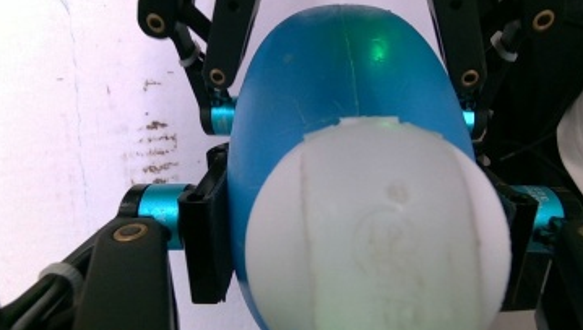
The camera is separated from the white cap at [372, 233] by 0.053 m.
The camera is separated from the spot at [348, 231] by 0.053 m.
The distance separating the white cap at [372, 233] and the spot at [155, 111] is roughly 0.271 m.
For the spot at [78, 117] versus the spot at [60, 280], closer to the camera is the spot at [60, 280].
